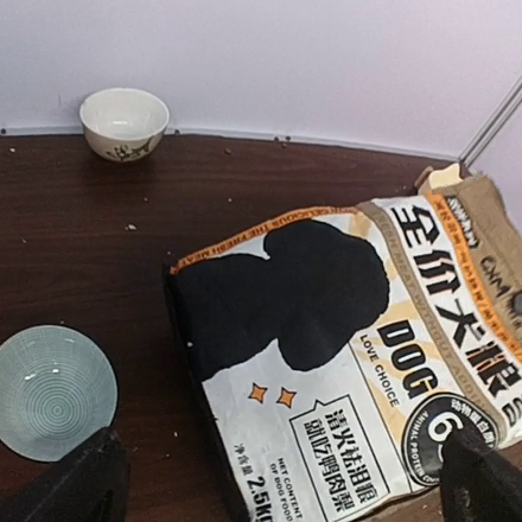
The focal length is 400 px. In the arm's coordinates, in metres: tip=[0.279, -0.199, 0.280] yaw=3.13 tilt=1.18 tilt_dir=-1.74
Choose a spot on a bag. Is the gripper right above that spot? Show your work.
Bag: pixel (348, 335)
Where the gripper would land: (172, 506)
Gap right in the image ≈ 0.089 m
Gap up in the image ≈ 0.112 m
Image right, in the arm's axes = (cos(yaw), sin(yaw)) = (cos(3.13), sin(3.13)) = (-1.000, 0.012)
Image up, in the arm's axes = (-sin(yaw), cos(yaw)) = (-0.012, -1.000)
Move = gap right × image right + gap up × image up = 0.089 × (-1.000, 0.012) + 0.112 × (-0.012, -1.000) = (-0.090, -0.111) m
New position = tip + move = (0.279, -0.199) + (-0.090, -0.111) = (0.189, -0.310) m
Distance to move = √((-0.090)² + (-0.111)²) = 0.143 m
Lined up (within 0.02 m)? 0.143 ≥ 0.02, so no
